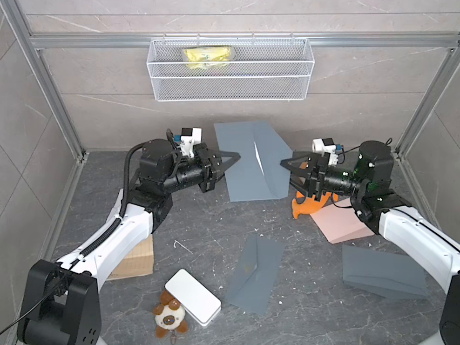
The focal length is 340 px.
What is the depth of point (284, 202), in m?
1.095
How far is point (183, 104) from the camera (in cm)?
111.2
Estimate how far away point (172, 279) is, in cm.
86.9
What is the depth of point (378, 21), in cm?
91.3
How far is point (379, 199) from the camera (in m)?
0.652
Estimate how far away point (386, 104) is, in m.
1.131
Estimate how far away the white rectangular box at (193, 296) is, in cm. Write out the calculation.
Actual span: about 15.5 cm
Opposite edges: (171, 274), (215, 317)
Span in pixels = sqrt((215 - 171)^2 + (317 - 274)^2) = 62 px
Distance = focal length * actual span / span in pixels = 340 * 15.5 / 62 = 85.0 cm
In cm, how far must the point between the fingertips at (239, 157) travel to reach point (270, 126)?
11.8
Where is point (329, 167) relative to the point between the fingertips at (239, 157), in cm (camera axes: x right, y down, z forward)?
19.2, 2.4, -3.1
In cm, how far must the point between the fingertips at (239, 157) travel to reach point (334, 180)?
21.1
